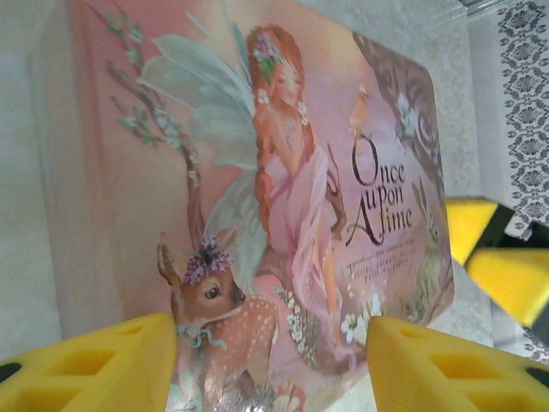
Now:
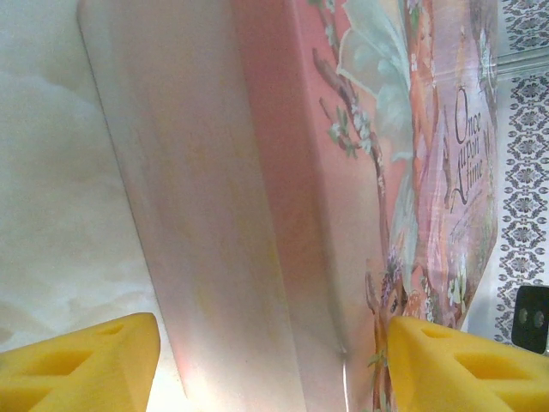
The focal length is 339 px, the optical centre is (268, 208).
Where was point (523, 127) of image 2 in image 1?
[517, 63]
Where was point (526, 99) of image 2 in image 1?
[516, 30]
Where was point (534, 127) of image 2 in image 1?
[529, 60]
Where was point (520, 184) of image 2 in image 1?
[523, 125]
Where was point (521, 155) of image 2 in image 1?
[520, 94]
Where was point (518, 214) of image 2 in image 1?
[525, 157]
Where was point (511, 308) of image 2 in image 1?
hidden
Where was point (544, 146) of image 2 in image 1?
[543, 79]
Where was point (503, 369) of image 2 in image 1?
on the gripper
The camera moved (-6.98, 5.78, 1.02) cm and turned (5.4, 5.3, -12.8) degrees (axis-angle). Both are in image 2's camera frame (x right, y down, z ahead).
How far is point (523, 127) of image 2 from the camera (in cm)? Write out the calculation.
Same point in image 1: (517, 63)
Lens distortion: small
With the camera's turn undone = (517, 63) rotated by (-5.4, -5.3, 12.8) degrees = (486, 156)
Shift in x = 486 - 523 = -37 px
Pixels from centre = 486 - 268 = 218 px
Depth = (focal length * move right - pixels from centre * move ahead) / shift = (339 * (-6.98) - 218 * 1.02) / (-37) = (-2366.22 - 222.36) / (-37) = -2588.58 / (-37) = 70.0 cm
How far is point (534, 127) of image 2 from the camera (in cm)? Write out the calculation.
Same point in image 1: (529, 60)
Lens distortion: small
With the camera's turn undone = (529, 60) rotated by (-5.4, -5.3, 12.8) degrees = (496, 156)
Shift in x = 496 - 534 = -38 px
Pixels from centre = 496 - 268 = 228 px
Depth = (focal length * move right - pixels from centre * move ahead) / shift = (339 * (-6.98) - 228 * 1.02) / (-38) = (-2366.22 - 232.56) / (-38) = -2598.78 / (-38) = 68.4 cm
